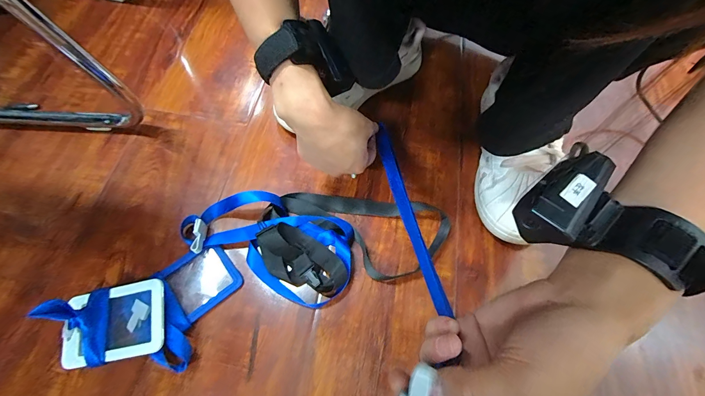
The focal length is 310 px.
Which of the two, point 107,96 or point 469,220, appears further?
point 107,96

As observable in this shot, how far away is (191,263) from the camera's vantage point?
1.130ft

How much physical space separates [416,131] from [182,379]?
39.5 centimetres

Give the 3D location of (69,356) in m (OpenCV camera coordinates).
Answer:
(-0.281, 0.157, 0.304)

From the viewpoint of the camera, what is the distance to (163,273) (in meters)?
0.337

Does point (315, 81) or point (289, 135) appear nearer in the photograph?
point (315, 81)

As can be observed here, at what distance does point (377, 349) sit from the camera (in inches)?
12.30

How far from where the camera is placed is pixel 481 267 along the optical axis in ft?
1.141

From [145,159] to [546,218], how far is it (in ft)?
1.485

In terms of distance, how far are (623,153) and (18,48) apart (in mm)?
964

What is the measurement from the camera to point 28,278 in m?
0.341

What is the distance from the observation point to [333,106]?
26.5 centimetres

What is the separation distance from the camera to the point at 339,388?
0.299 meters

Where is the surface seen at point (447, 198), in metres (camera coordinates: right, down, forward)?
(0.119, 0.001, 0.382)

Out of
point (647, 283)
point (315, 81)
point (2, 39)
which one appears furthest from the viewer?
point (2, 39)

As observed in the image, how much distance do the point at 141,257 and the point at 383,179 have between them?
0.300 meters

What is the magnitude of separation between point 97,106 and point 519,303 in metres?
0.571

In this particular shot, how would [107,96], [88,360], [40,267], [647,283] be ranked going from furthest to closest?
[107,96] → [40,267] → [88,360] → [647,283]

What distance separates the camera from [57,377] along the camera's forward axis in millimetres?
304

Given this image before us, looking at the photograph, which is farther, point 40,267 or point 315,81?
point 40,267

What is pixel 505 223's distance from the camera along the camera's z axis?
332 millimetres

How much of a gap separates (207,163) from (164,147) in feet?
0.226

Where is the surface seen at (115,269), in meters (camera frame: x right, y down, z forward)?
(-0.268, 0.081, 0.346)
